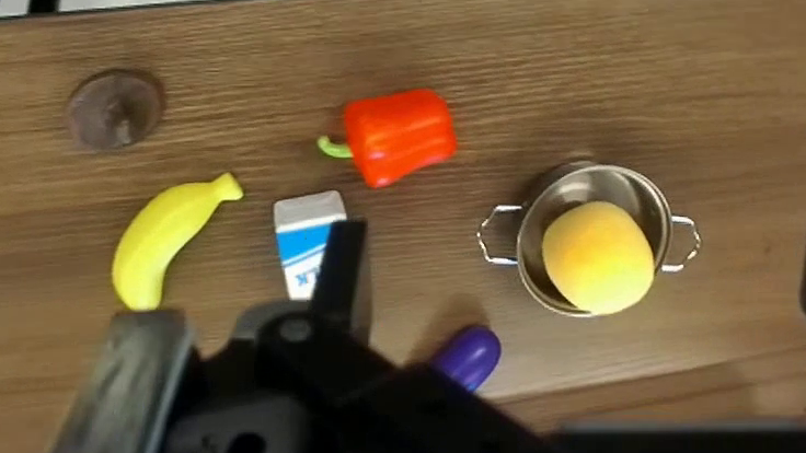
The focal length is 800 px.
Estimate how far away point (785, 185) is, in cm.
53.4
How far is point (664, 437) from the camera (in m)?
0.096
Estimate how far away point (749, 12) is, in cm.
48.9
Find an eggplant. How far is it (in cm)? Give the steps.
Pixel: (469, 357)
Edges: (449, 338), (492, 373)
Size in pixels = √((492 − 449)² + (373 − 338)²) = 55 px
Physical size ≈ 3.7 cm
Depth = focal length × physical size ÷ size in pixels = 800 × 3.7 ÷ 55 = 53.8 cm
